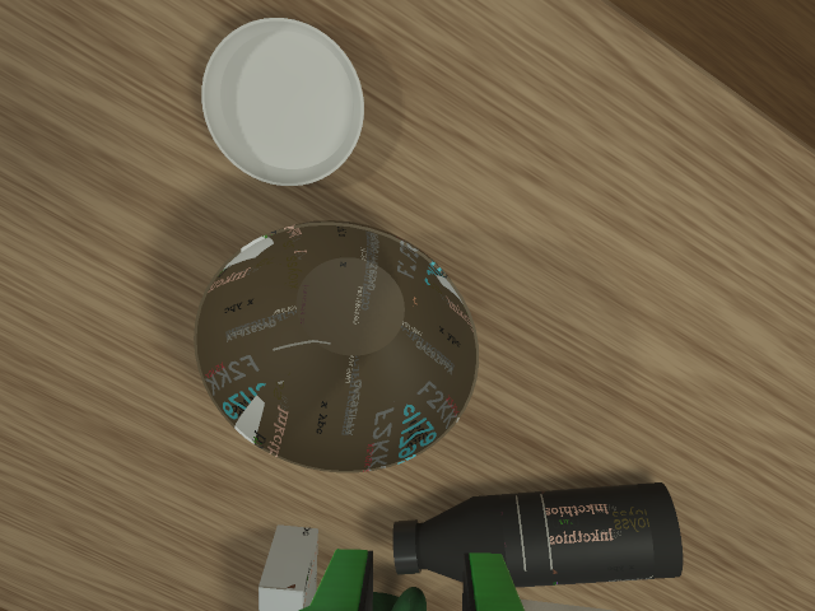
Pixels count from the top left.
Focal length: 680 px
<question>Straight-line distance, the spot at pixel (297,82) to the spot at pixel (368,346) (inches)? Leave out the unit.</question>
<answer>6</answer>
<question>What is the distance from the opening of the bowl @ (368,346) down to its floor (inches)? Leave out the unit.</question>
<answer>2</answer>
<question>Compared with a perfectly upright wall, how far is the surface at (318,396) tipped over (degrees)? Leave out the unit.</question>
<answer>39</answer>
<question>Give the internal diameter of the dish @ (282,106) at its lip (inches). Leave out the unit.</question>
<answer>3</answer>
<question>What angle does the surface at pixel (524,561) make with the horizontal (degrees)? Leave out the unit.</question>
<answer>16</answer>
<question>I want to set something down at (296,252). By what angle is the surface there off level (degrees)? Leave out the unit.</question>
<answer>50</answer>
